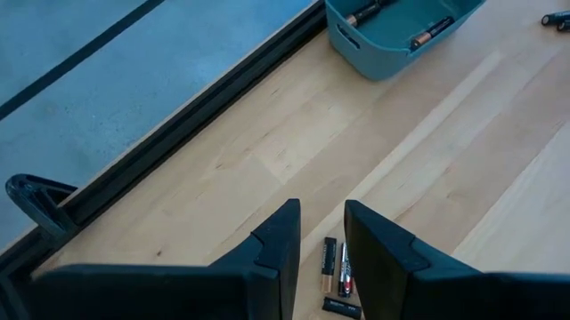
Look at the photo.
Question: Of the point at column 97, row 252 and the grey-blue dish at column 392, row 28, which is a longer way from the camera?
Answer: grey-blue dish at column 392, row 28

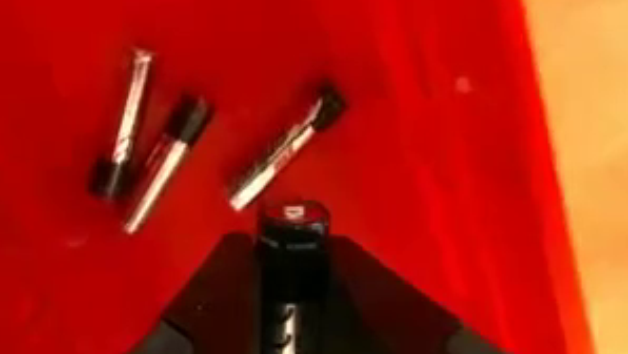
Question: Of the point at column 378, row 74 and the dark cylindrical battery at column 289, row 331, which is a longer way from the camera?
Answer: point at column 378, row 74

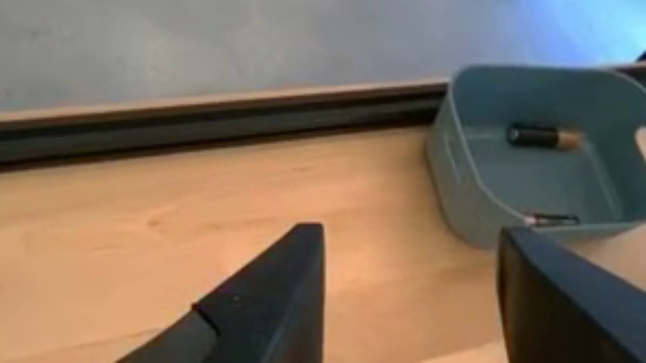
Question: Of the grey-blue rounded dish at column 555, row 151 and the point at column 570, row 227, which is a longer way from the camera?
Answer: grey-blue rounded dish at column 555, row 151

